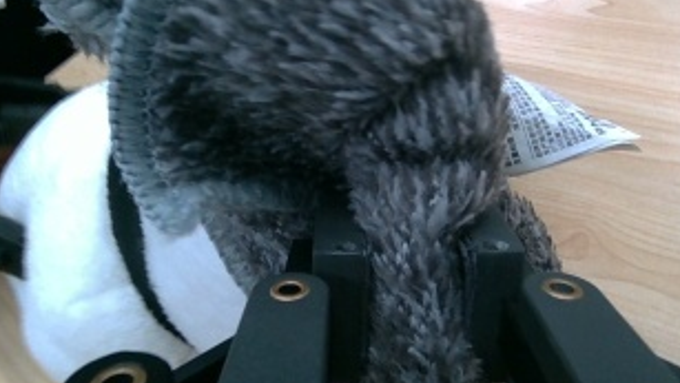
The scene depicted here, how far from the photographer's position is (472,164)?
8.0 cm

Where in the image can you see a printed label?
(554,125)

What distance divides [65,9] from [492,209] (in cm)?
9.2

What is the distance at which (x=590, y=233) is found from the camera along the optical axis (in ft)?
0.657

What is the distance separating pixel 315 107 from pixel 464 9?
29 mm

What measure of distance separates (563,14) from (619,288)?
19.0cm

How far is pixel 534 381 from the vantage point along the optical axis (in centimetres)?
6.6

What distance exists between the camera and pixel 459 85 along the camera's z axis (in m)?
0.077

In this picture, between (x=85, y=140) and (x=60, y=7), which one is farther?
(x=85, y=140)

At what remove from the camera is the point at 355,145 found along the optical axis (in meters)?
0.084

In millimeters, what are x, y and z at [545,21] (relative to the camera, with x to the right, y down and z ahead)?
(130, -107, 296)

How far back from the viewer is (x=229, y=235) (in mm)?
110

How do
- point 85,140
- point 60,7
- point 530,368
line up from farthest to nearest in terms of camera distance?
point 85,140
point 60,7
point 530,368

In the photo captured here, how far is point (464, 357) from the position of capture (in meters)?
0.077

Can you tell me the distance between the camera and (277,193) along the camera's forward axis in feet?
0.318

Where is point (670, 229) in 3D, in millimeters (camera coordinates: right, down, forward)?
(134, 15, 190)

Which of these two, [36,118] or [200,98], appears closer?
[200,98]
